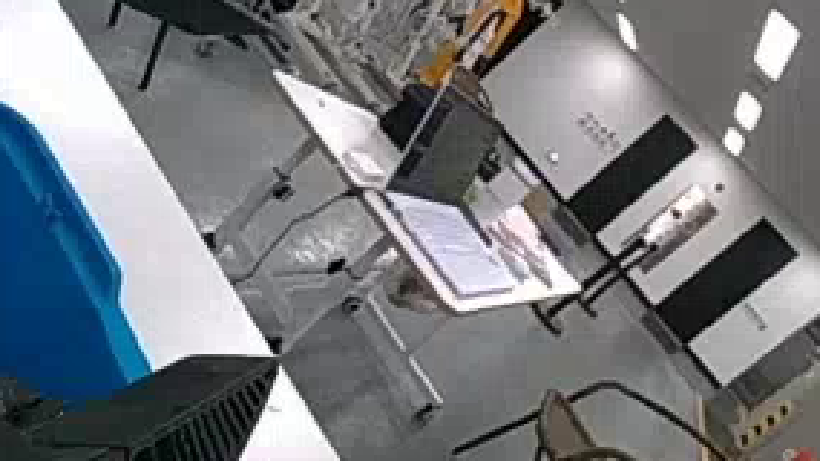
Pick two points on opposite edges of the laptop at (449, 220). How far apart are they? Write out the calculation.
True span ≈ 35.8 cm
Edges: (436, 98), (458, 295)
Span in the image = sqrt((458 - 436)^2 + (295 - 98)^2) = 198 px
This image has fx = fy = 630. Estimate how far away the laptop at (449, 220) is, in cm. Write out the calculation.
Depth = focal length * true span / span in the image = 630 * 35.8 / 198 = 113.9 cm
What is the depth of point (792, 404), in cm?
706.7
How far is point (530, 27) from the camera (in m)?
8.476
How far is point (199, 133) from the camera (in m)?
2.347
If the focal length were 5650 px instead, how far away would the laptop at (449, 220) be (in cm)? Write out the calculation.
Depth = focal length * true span / span in the image = 5650 * 35.8 / 198 = 1021.6 cm
